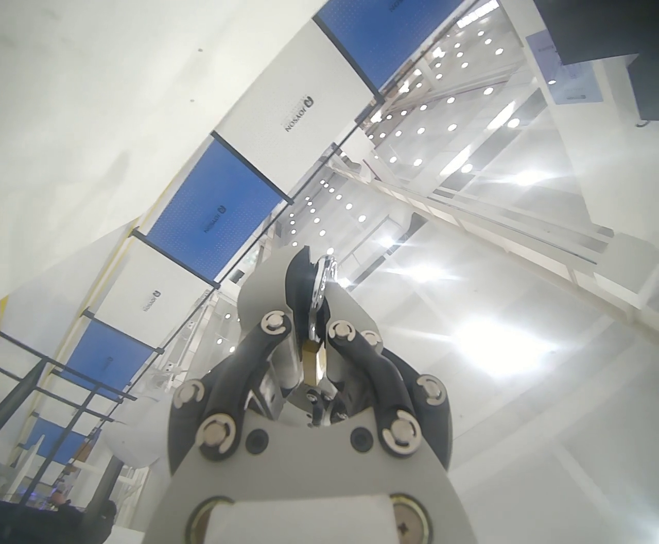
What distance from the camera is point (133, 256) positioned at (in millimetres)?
3208

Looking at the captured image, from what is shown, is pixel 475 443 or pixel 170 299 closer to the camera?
pixel 170 299

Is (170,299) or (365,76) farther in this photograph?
(170,299)

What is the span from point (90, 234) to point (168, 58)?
24.7cm

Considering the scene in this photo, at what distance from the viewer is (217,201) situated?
288.6 centimetres

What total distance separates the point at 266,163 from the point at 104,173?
2778mm

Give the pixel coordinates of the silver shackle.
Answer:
(319, 281)

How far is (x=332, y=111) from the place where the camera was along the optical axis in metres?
2.503

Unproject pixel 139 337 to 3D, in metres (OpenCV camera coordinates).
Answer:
(-2.907, 1.055, 3.852)

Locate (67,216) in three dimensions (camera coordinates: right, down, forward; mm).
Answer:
(-225, -50, 205)

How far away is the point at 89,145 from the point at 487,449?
26.396ft

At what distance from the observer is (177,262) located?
3245 mm

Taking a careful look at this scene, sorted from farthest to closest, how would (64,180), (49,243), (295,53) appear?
(295,53) > (49,243) > (64,180)

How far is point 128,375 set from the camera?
4126 millimetres

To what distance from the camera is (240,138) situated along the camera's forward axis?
101.18 inches

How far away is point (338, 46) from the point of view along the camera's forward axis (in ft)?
7.389

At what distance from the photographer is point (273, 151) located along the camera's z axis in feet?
8.704

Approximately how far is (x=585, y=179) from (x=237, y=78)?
4788 mm
